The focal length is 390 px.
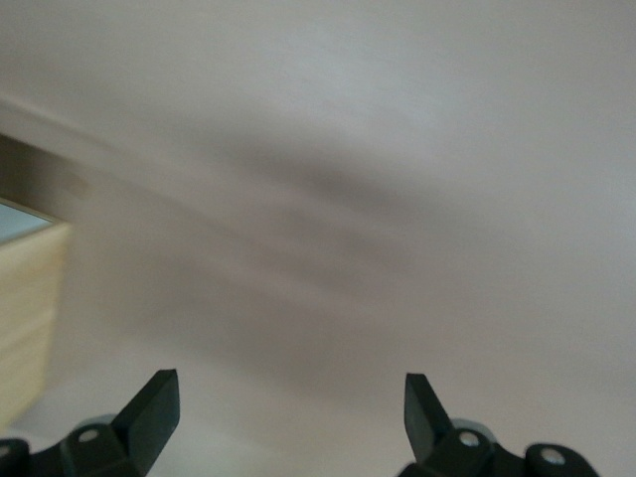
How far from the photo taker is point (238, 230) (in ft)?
1.387

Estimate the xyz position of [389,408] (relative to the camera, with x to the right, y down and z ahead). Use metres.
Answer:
(0.086, 0.213, 0.483)

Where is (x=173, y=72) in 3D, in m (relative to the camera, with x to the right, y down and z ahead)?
(-0.145, -0.166, 0.377)

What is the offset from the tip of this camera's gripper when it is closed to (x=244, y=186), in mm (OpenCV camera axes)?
(-69, -117, 244)

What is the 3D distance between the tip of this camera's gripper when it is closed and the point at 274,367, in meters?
0.328

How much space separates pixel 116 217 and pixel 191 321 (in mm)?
147

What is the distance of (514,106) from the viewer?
36.8 centimetres

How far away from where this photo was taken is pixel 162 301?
455mm

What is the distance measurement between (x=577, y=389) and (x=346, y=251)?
0.330 m

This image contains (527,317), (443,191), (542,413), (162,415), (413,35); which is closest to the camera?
(162,415)

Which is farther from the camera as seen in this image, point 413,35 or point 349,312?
point 349,312

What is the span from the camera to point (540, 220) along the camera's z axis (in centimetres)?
40.0

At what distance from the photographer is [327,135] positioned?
1.269 feet

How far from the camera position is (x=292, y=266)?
1.418 ft

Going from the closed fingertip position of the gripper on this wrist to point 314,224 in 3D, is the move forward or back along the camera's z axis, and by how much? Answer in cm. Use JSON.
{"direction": "forward", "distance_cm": 25.2}

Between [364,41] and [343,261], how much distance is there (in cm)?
22.2

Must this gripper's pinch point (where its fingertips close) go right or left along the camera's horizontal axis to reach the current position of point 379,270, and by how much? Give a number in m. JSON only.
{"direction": "right", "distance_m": 0.076}

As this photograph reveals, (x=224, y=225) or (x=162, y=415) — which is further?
(x=224, y=225)

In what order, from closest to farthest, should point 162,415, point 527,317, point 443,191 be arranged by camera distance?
point 162,415 → point 443,191 → point 527,317

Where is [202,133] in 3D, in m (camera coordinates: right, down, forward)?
(-0.121, -0.109, 0.393)

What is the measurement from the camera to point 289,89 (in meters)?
0.376

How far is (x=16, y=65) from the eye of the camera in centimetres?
38.3

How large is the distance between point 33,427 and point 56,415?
43mm

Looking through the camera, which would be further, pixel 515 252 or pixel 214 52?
pixel 515 252

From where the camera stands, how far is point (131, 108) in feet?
1.279

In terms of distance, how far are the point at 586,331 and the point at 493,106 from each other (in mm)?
279

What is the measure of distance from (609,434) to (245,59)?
0.611m
